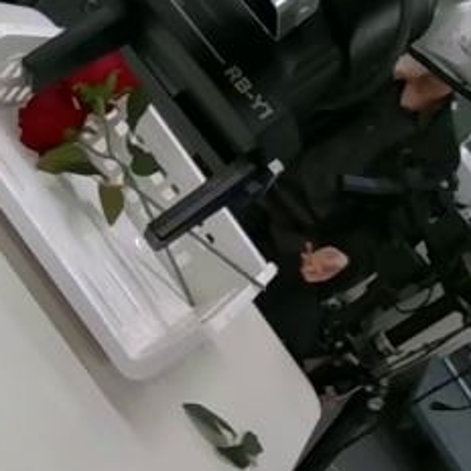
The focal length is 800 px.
To spot the flower @ <47, 118> near the beginning of an edge-to-edge sweep of the photo, should the sweep begin at the right or left edge?
Answer:
left
Suppose another picture is butted against this photo's right edge. Is the flower @ <47, 118> nearer that shared border than the opposite edge?
Answer:
no
